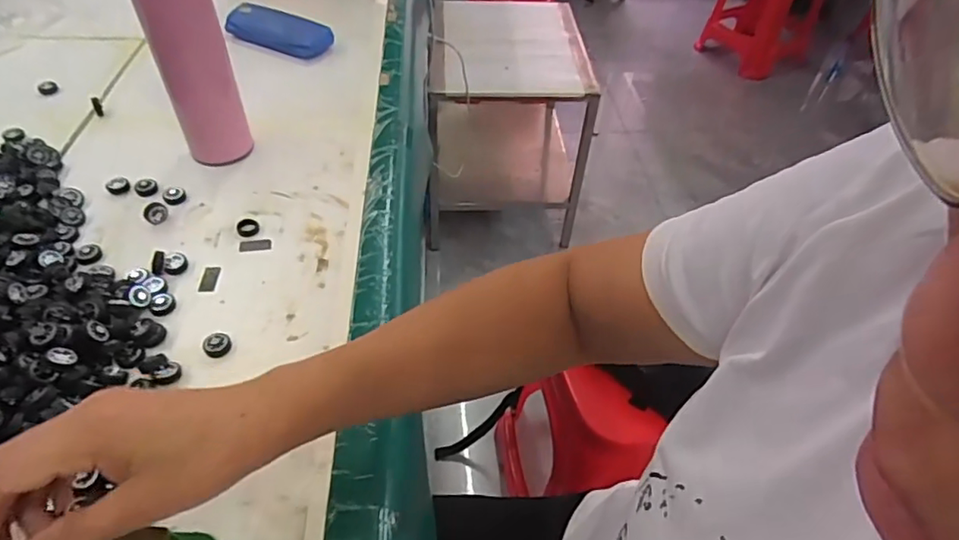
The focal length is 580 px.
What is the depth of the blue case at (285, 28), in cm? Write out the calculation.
Endpoints: (227, 15), (330, 47)
True span ≈ 14.5 cm
Span in the image = sqrt((330 - 227)^2 + (47 - 15)^2) = 108 px
Distance = focal length * true span / span in the image = 580 * 14.5 / 108 = 77.9 cm
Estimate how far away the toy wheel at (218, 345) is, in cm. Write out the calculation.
Endpoints: (202, 345), (232, 345)
True span ≈ 2.3 cm
Span in the image = 232 - 202 = 30 px
Distance = focal length * true span / span in the image = 580 * 2.3 / 30 = 44.5 cm
